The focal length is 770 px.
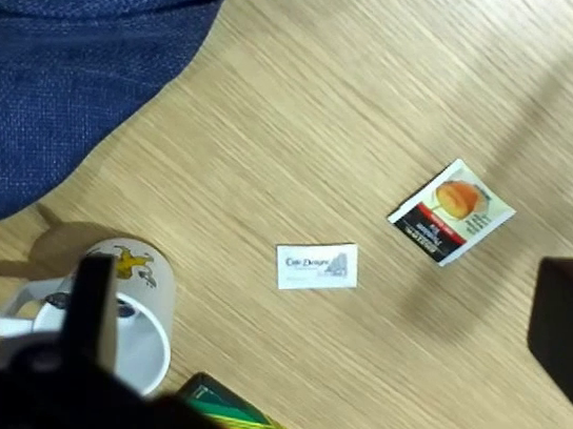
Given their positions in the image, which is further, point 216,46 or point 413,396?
point 413,396

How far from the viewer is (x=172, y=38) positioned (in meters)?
0.47

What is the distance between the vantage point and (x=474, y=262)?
22.72 inches

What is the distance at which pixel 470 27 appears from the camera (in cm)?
49.7

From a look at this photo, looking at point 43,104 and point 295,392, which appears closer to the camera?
point 43,104

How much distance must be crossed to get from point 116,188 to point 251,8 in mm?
164

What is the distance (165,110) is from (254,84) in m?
0.06

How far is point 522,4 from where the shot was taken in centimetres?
49.0

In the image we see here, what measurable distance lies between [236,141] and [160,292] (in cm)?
11.8

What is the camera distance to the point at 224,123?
53.0 cm

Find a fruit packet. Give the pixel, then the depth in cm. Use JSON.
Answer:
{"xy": [452, 213], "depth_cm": 55.6}

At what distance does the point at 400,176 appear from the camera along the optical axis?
54.6 centimetres

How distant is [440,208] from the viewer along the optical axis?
1.819 feet

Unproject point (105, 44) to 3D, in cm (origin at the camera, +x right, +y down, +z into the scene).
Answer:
(-11.3, -10.7, 47.3)

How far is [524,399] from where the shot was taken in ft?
2.07

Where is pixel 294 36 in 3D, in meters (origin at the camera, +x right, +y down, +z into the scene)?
(0.004, -0.115, 0.501)

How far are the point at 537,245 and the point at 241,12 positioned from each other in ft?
0.86

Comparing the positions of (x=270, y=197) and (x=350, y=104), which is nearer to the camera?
(x=350, y=104)
